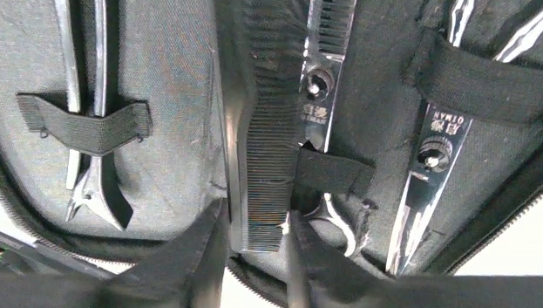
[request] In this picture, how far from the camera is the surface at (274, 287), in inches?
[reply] 7.3 in
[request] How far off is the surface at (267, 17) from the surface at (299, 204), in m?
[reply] 0.073 m
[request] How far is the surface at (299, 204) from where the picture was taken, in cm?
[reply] 14.4 cm
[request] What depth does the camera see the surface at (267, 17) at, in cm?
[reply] 9.4 cm
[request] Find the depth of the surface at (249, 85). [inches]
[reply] 4.1 in
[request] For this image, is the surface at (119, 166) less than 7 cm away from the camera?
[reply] no
